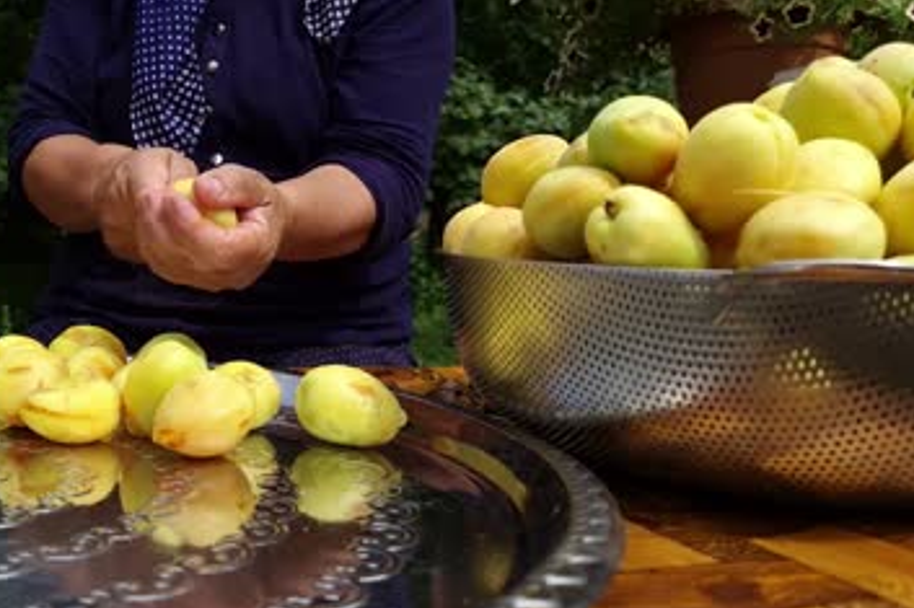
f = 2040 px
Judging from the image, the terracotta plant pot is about 0.18m long.
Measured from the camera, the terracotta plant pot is 2.10m away.
